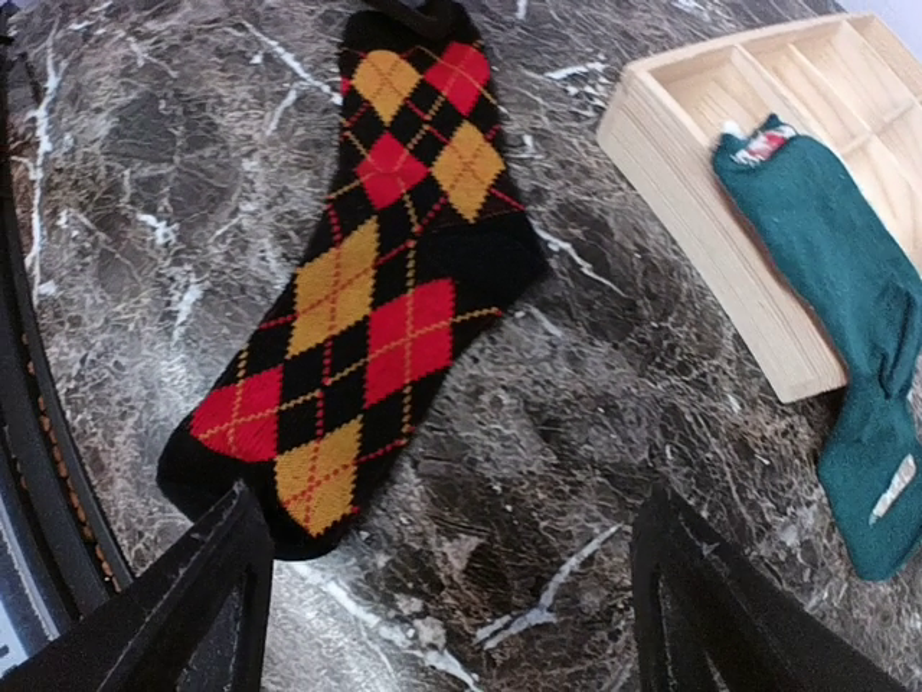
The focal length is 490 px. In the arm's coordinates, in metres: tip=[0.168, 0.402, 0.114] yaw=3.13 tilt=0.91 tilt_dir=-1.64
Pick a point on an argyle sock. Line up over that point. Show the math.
Argyle sock: at (424, 245)
Spot straight below the gripper: (434, 507)
Gap right in the image: about -0.005 m
Gap up in the image: about 0.101 m
Image right, in the arm's axes = (cos(yaw), sin(yaw)) = (cos(3.13), sin(3.13)) = (-1.000, 0.012)
Image up, in the arm's axes = (-sin(yaw), cos(yaw)) = (-0.012, -1.000)
Move = gap right * image right + gap up * image up = -0.005 * (-1.000, 0.012) + 0.101 * (-0.012, -1.000) = (0.004, -0.101) m
Goal = tip + move = (0.168, 0.402) + (0.004, -0.101) = (0.172, 0.301) m
Length of the move = sqrt(0.004^2 + (-0.101)^2) = 0.101 m
Lined up before moving (within 0.02 m)? 0.101 >= 0.02, so no
